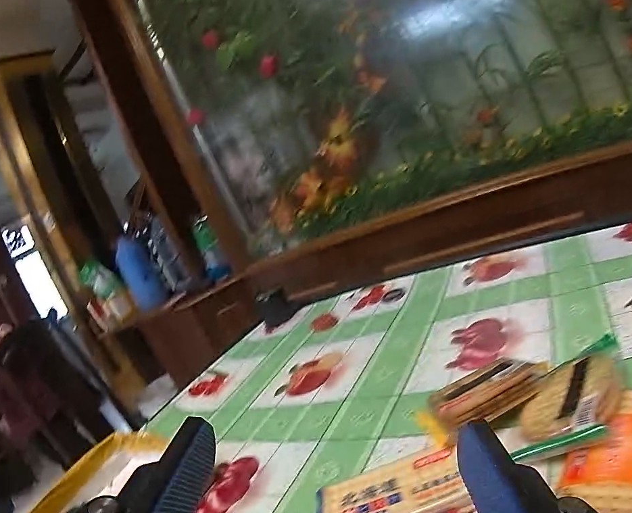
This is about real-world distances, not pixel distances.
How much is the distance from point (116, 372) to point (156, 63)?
1.72 m
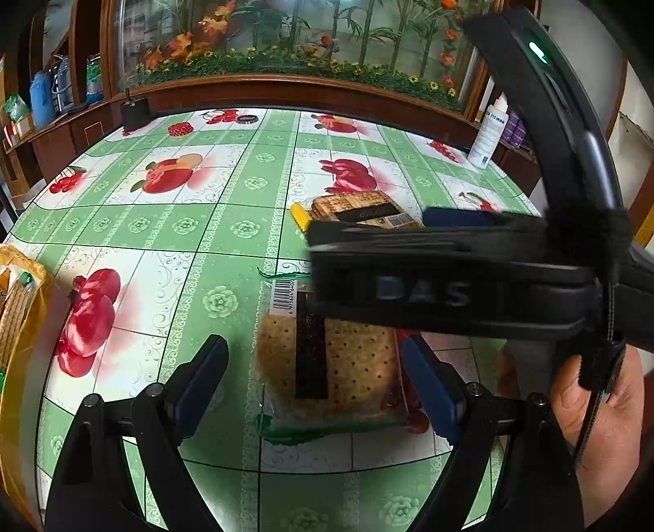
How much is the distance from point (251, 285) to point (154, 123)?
0.43 m
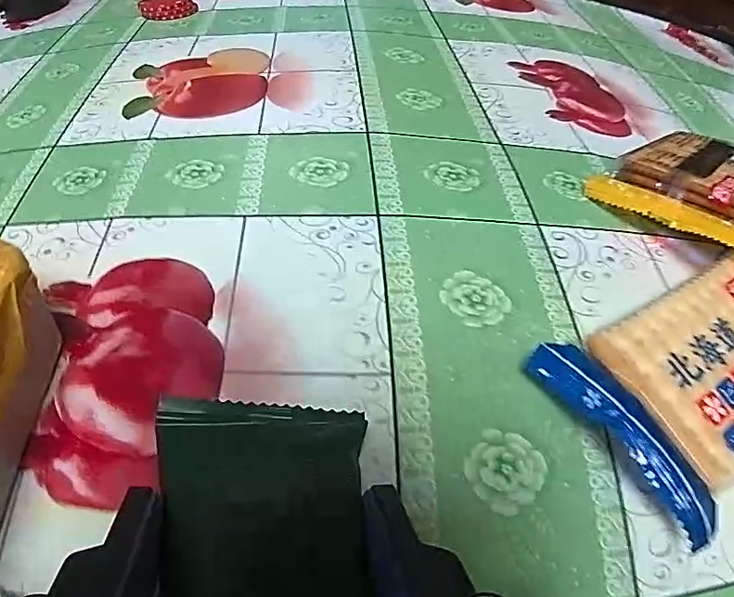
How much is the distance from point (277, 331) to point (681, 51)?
0.46 m
